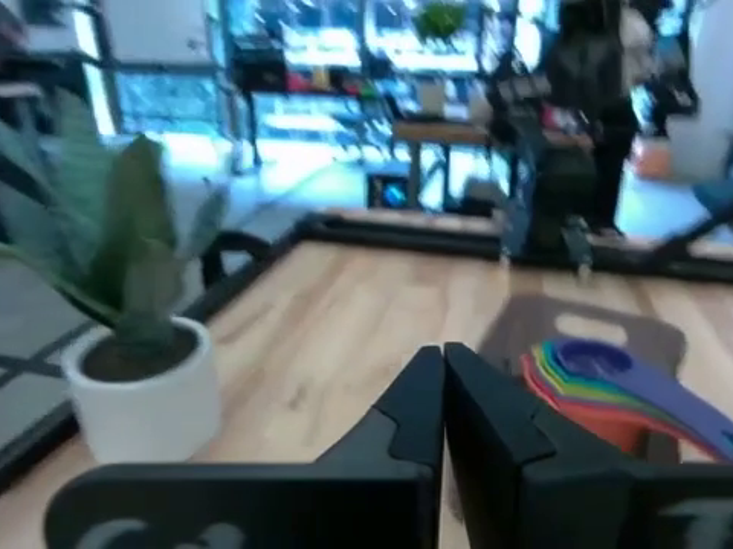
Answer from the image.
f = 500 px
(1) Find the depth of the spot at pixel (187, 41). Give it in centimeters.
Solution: approximately 403.2 cm
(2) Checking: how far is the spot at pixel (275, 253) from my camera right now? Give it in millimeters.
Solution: approximately 710 mm
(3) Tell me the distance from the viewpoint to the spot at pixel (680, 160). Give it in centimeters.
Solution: approximately 348.8 cm
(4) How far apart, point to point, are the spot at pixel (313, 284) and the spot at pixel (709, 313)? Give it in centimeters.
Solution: approximately 48.7 cm
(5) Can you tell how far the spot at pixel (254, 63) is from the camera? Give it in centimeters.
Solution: approximately 388.9 cm
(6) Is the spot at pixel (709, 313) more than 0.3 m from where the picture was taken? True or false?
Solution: true
